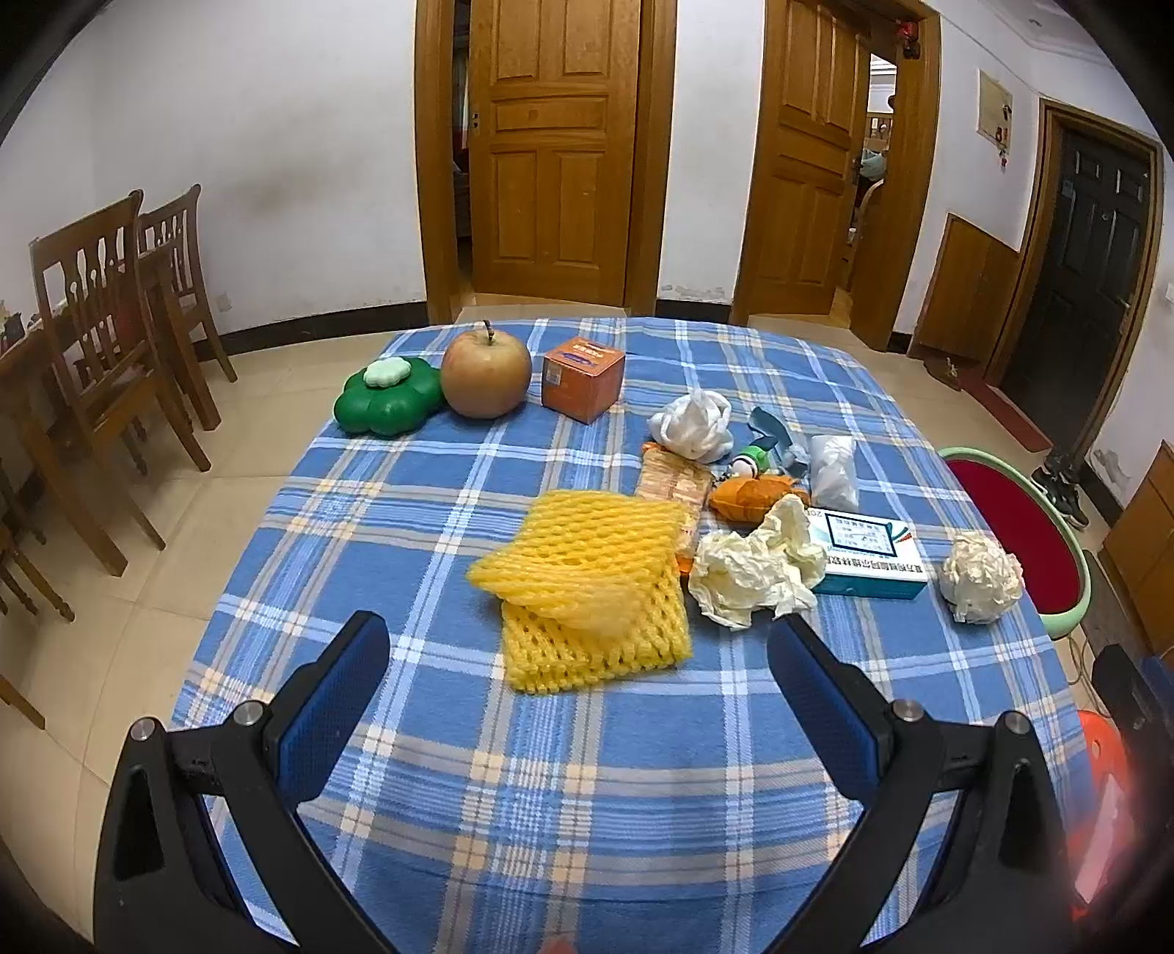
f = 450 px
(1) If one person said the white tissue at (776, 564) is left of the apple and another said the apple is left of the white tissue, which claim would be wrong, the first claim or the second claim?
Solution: the first claim
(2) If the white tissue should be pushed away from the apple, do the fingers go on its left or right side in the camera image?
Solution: left
